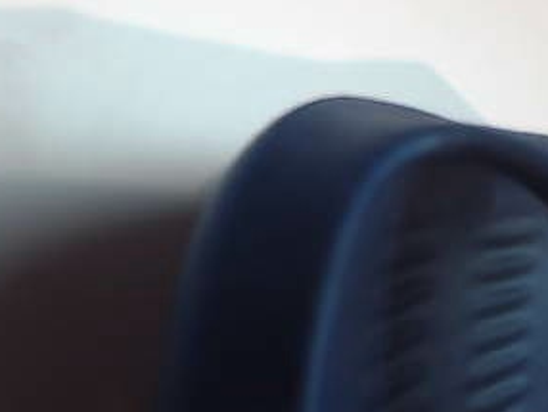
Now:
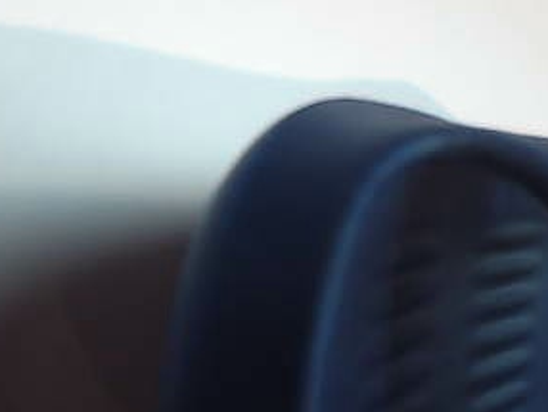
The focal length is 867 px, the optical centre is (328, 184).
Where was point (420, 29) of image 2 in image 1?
[482, 45]
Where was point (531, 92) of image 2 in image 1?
out of view
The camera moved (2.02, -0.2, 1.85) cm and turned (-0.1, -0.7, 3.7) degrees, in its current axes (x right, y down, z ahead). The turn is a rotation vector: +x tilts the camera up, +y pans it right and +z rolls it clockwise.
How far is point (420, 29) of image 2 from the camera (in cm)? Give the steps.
Match in image 1: (482, 45)
Lens distortion: small
Without the rotation = (482, 45) rotated by (0.1, 0.7, -3.7) degrees = (484, 33)
Parallax in x = 484 - 420 = 64 px
Pixels from centre = 484 - 328 = 156 px
Depth = (focal length * move right - pixels from centre * move ahead) / parallax = (867 * 2.02 - 156 * 1.85) / 64 = (1751.34 - 288.6) / 64 = 1462.74 / 64 = 22.9 cm
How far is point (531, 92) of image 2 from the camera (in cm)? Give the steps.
Match in image 1: out of view, so can't triangulate
Depth: about 28.1 cm
